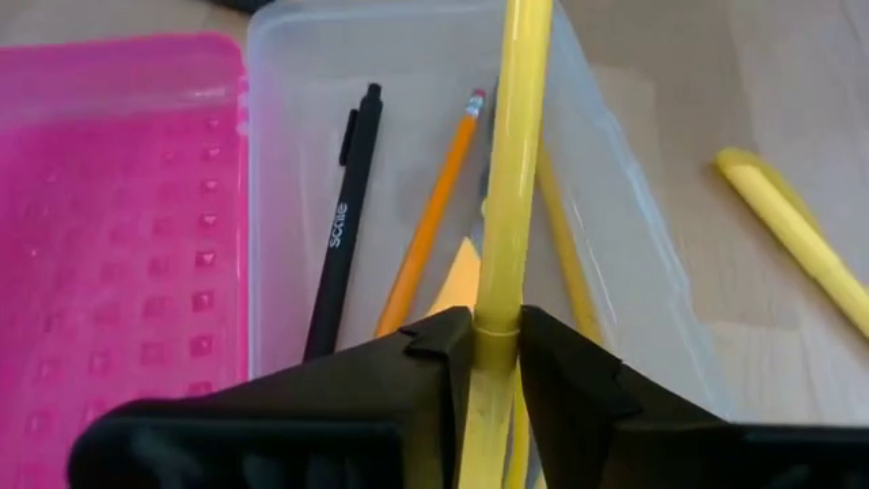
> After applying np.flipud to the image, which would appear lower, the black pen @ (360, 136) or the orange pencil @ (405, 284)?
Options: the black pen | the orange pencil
the black pen
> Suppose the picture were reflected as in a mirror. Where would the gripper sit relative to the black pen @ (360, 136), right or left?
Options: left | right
left
